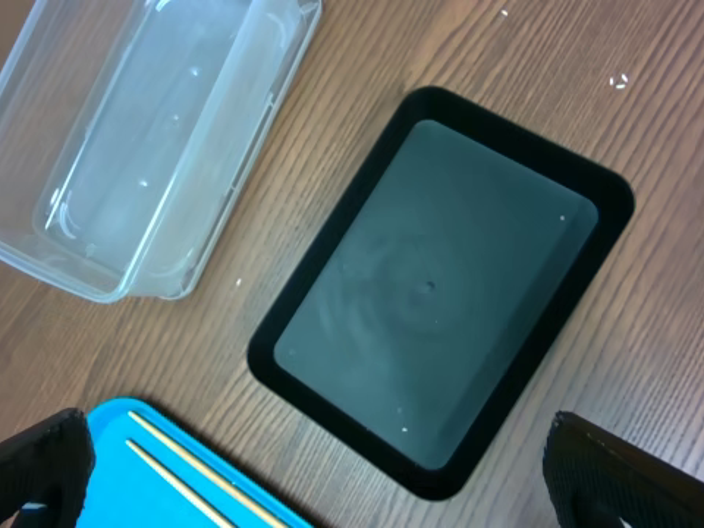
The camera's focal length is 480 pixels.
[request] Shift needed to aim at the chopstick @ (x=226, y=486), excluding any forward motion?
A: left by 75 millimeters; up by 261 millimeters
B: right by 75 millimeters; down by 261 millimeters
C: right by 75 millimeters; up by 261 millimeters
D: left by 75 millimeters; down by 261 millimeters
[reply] D
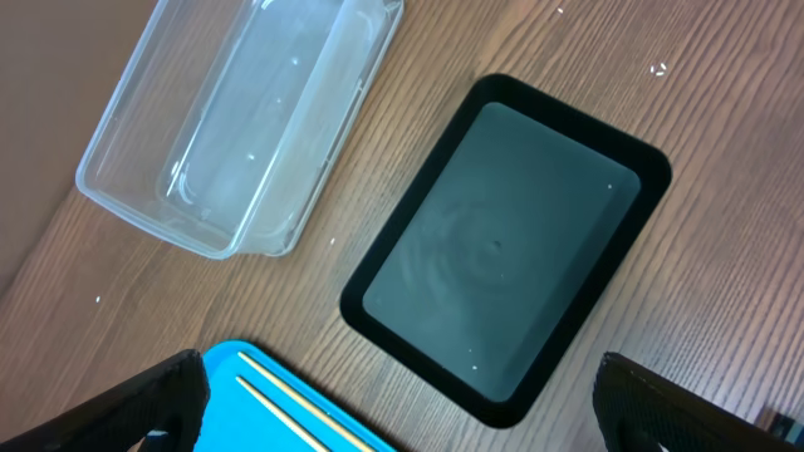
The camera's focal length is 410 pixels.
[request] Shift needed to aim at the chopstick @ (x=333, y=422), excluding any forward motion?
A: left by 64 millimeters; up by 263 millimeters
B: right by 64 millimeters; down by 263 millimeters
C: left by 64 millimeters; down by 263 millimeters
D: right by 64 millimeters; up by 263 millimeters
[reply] C
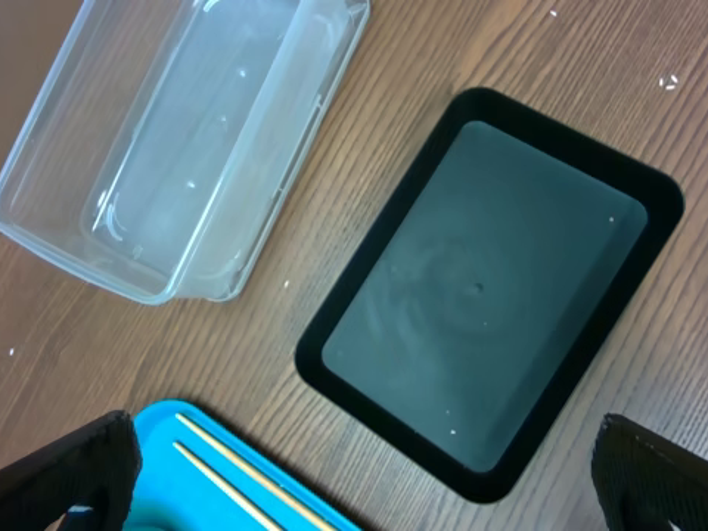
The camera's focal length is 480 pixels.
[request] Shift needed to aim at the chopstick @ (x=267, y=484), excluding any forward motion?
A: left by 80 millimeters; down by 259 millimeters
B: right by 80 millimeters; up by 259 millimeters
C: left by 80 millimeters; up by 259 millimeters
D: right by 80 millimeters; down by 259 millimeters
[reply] A
